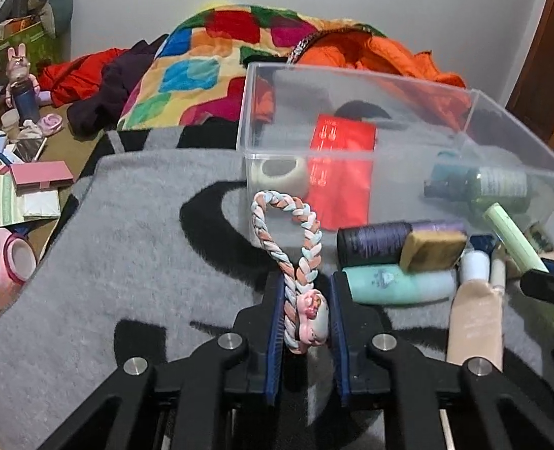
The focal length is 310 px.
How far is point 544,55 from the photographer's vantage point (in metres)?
1.335

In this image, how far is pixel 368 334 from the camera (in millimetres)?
85

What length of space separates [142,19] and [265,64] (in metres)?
1.630

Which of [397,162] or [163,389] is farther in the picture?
[397,162]

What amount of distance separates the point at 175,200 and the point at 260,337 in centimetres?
16.2

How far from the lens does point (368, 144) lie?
0.847ft

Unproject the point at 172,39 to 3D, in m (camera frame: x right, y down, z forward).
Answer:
(-0.284, -0.472, 0.677)

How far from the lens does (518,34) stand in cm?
146.7

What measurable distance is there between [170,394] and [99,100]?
34.06 inches

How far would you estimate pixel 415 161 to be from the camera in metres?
0.154

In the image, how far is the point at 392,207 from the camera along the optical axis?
180 mm

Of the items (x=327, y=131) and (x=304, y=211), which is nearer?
(x=304, y=211)

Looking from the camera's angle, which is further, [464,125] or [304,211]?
[464,125]

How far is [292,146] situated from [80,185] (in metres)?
0.207

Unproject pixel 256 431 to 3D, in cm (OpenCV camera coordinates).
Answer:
(-1.1, 9.1, 11.5)

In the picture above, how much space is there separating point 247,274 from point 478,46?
2.379m

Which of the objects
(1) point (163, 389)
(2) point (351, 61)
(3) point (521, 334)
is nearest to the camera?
(1) point (163, 389)

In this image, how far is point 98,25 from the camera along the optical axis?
128.7cm

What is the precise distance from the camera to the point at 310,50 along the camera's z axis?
0.549 metres

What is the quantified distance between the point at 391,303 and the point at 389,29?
1.937 meters

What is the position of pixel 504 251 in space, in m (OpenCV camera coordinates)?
(0.161, 0.022, 0.180)

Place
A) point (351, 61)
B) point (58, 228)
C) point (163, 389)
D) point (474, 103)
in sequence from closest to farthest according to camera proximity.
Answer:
1. point (163, 389)
2. point (58, 228)
3. point (474, 103)
4. point (351, 61)

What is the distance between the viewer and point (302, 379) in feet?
0.444
